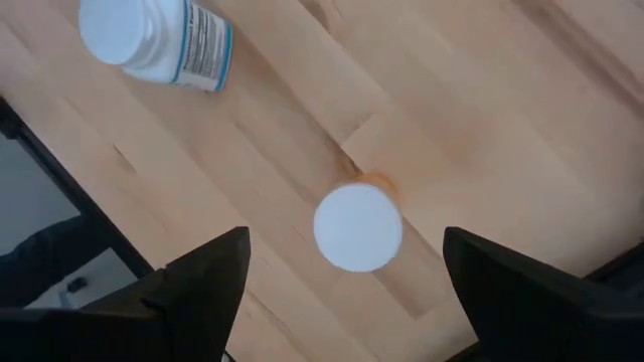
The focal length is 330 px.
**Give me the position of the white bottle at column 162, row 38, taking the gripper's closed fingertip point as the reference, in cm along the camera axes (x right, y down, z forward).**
[-9.1, -9.2, 5.6]

